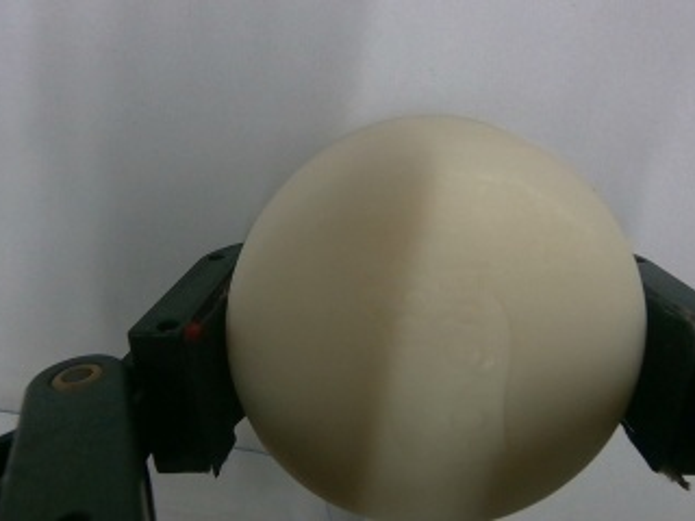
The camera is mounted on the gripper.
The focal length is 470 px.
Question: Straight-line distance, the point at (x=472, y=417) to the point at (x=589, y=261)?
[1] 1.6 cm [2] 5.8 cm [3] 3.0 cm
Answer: [3] 3.0 cm

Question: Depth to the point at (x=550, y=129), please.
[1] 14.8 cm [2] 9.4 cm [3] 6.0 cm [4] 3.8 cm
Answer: [2] 9.4 cm

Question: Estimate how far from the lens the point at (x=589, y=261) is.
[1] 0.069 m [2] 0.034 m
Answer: [1] 0.069 m

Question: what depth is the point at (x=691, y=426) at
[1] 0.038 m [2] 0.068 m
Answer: [2] 0.068 m

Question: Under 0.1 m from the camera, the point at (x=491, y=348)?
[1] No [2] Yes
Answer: [2] Yes

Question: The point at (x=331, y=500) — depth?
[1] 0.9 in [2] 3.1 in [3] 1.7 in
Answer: [2] 3.1 in

